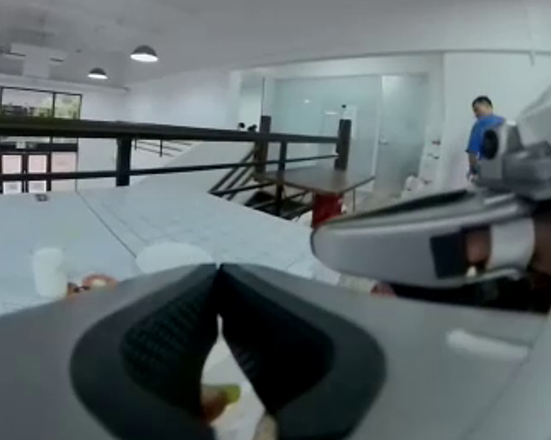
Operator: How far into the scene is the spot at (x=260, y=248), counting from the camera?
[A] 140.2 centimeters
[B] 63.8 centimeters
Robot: [B]
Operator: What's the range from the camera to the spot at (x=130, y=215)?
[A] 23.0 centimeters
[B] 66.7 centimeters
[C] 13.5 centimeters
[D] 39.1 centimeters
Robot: [B]
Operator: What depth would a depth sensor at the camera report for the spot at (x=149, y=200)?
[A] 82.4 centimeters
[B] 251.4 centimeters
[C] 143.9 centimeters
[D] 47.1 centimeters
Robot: [A]
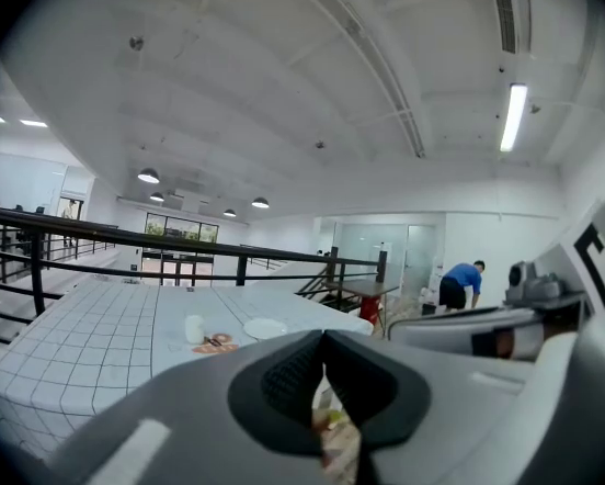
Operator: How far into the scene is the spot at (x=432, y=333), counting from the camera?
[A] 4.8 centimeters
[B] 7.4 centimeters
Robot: [B]
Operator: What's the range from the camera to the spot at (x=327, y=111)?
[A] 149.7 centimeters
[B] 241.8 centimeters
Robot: [B]
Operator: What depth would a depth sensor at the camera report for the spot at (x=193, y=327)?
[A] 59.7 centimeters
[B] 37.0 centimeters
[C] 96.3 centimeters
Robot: [B]
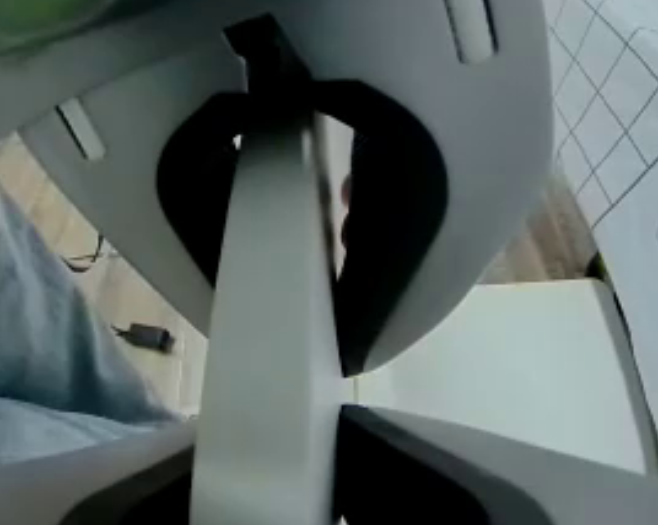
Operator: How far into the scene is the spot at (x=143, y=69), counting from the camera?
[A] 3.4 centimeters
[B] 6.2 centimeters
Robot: [B]
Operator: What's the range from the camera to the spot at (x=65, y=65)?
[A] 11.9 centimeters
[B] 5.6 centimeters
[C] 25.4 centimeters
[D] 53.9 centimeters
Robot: [B]
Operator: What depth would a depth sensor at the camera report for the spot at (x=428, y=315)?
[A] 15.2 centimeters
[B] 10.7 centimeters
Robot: [B]
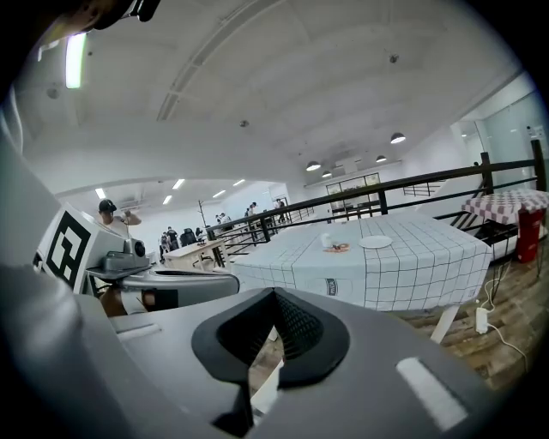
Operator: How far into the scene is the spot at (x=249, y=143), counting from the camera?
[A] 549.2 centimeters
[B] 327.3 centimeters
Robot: [B]
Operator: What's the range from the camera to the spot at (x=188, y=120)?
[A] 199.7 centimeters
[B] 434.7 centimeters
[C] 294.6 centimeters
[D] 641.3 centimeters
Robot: [A]
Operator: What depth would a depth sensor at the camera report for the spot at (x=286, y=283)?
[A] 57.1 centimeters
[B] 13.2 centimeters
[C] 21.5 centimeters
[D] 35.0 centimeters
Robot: [A]
